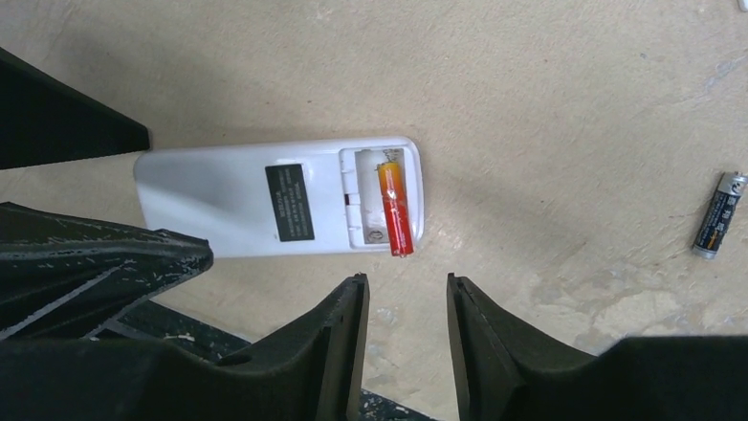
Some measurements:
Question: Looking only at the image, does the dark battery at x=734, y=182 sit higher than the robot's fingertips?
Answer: Yep.

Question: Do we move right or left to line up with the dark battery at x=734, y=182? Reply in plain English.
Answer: Right, that's it.

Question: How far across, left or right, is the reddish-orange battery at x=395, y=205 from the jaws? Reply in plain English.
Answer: Estimate: 0.6 centimeters to the left.

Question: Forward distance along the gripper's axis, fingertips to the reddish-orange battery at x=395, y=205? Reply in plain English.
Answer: Estimated 4.6 centimeters.

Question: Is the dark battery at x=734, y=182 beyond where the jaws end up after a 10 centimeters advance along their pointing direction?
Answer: Nope.

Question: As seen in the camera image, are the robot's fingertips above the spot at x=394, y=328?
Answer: Yep.

